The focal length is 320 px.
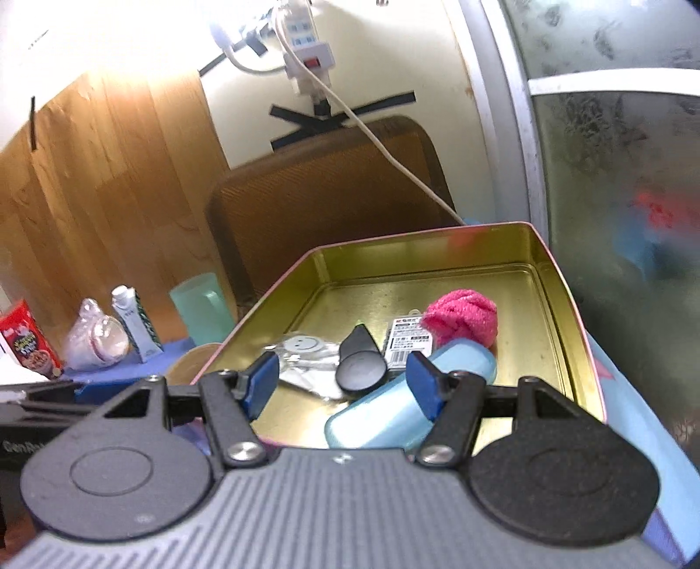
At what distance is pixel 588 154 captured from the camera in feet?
0.95

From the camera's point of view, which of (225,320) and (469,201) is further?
(469,201)

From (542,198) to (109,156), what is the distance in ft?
2.39

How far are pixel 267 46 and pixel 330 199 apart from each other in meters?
0.27

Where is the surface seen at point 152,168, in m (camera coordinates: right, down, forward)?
(-0.318, -0.186, 0.460)

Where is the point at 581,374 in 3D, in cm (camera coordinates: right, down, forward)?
(15.6, 6.2, 16.2)

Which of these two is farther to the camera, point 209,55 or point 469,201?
point 469,201

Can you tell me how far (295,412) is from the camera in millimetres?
283

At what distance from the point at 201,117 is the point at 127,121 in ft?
0.47

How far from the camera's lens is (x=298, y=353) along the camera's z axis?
33.2cm

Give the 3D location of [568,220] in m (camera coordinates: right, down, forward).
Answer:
(0.332, -0.085, 0.387)

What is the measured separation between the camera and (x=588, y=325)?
15.34 inches

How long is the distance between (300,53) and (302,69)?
0.03 m

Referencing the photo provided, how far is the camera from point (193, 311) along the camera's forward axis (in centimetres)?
44.3

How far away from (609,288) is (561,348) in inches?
7.55

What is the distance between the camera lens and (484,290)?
0.36 meters

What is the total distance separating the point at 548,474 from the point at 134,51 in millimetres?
662

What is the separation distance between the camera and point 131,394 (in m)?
0.07

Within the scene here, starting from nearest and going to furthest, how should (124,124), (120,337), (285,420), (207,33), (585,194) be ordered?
(285,420) → (585,194) → (207,33) → (124,124) → (120,337)

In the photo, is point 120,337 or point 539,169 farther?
point 120,337

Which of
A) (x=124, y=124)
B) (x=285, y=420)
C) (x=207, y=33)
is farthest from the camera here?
(x=124, y=124)

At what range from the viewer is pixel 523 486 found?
0.134 feet

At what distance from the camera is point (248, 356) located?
0.33 meters
